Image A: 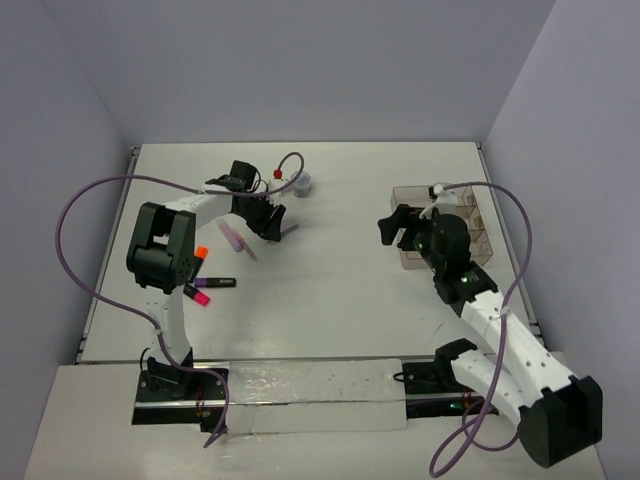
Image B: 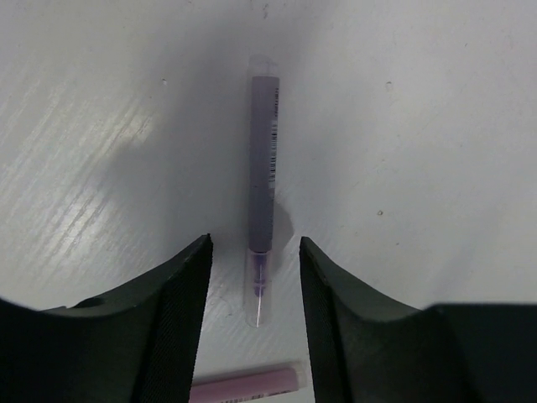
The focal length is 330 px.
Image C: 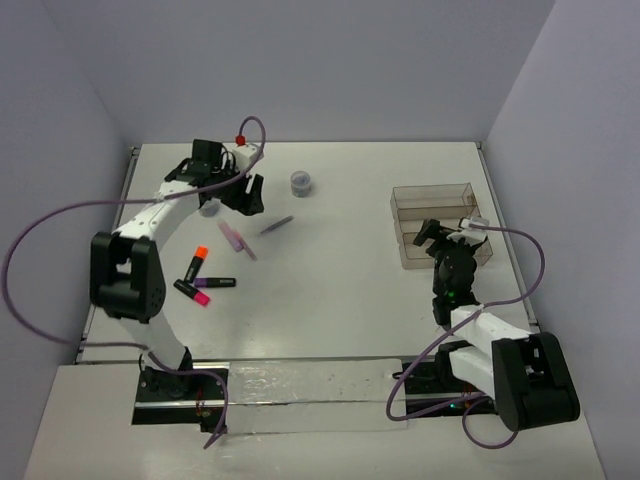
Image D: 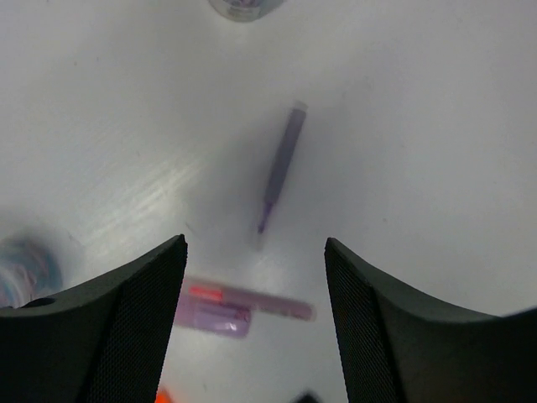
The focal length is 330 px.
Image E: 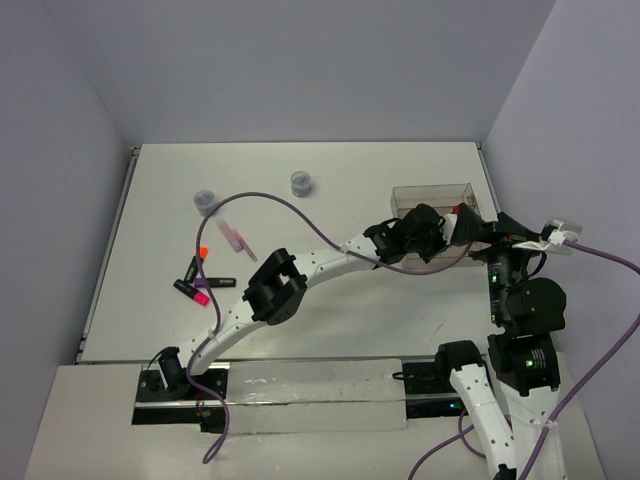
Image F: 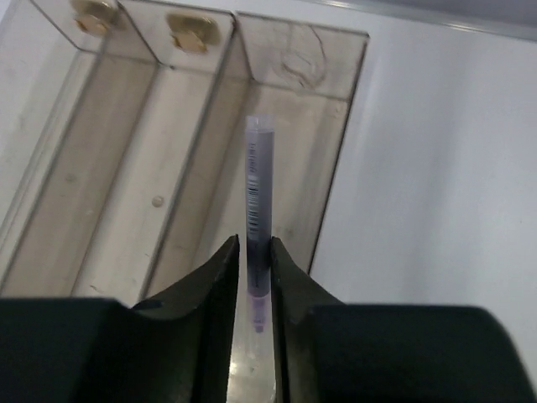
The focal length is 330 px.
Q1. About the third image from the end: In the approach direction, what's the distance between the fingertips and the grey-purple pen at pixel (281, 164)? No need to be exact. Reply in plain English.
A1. The grey-purple pen at pixel (281, 164): 11 cm.

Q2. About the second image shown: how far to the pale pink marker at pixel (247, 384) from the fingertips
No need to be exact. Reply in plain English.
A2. The gap is 8 cm.

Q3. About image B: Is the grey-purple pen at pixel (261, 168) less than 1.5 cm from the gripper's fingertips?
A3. Nope.

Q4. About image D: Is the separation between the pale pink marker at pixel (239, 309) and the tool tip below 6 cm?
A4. Nope.

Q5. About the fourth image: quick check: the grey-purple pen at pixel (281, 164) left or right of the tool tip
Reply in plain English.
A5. Pretty sure it's right.

